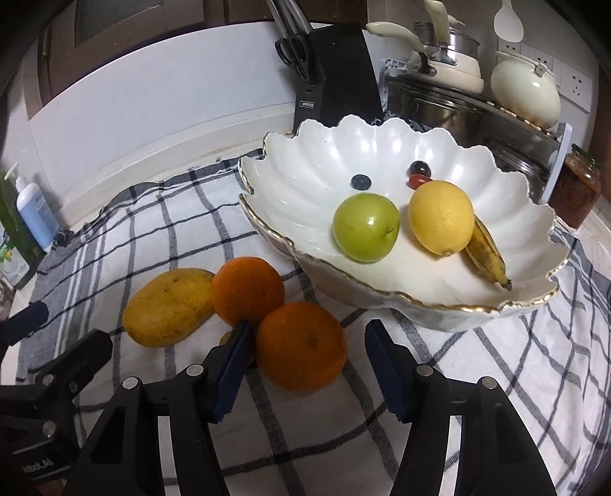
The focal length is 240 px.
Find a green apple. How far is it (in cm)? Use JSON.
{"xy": [366, 221], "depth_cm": 14.5}
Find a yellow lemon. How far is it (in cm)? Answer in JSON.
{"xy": [440, 210], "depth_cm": 14.5}
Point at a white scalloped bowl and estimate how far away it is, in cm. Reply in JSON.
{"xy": [298, 186], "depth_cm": 21.9}
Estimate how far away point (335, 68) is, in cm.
27.2
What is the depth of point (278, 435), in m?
0.102
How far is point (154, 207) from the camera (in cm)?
25.8
